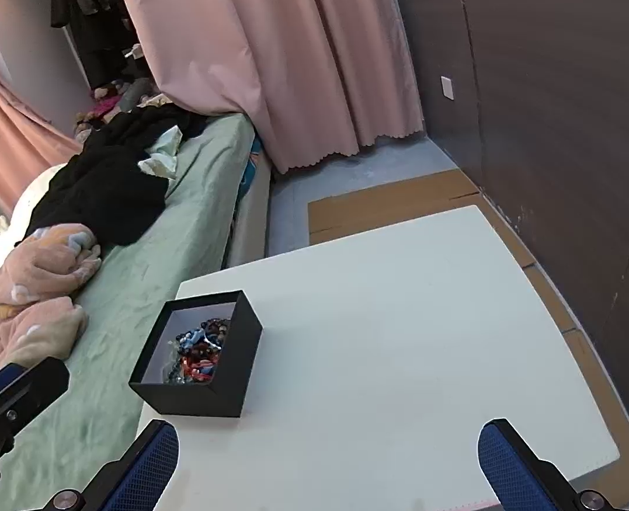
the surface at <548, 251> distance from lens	33.4 inches
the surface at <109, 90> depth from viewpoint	86.8 inches
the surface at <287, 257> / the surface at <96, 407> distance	13.1 inches
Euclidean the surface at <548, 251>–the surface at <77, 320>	43.5 inches
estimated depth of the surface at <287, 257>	19.6 inches
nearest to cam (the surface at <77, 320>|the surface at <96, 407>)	the surface at <96, 407>
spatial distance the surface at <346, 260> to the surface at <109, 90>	106.3 inches
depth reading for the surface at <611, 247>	21.8 inches
